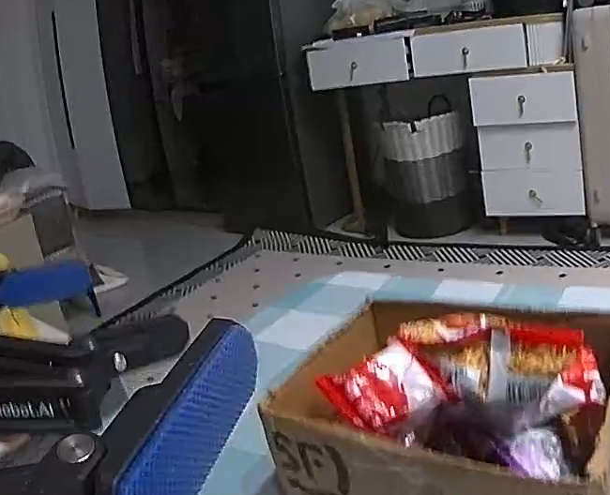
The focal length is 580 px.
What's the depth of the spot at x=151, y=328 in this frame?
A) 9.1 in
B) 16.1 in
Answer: A) 9.1 in
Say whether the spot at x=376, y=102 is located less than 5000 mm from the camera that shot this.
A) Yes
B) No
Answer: A) Yes
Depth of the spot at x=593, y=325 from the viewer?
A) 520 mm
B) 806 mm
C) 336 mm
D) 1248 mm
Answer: C) 336 mm
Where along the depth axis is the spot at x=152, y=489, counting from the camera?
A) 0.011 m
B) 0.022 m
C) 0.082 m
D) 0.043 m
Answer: C) 0.082 m
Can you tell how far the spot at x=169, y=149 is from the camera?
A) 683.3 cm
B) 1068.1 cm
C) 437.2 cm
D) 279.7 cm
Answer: D) 279.7 cm
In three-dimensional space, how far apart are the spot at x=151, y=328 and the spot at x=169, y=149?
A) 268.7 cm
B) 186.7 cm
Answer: A) 268.7 cm
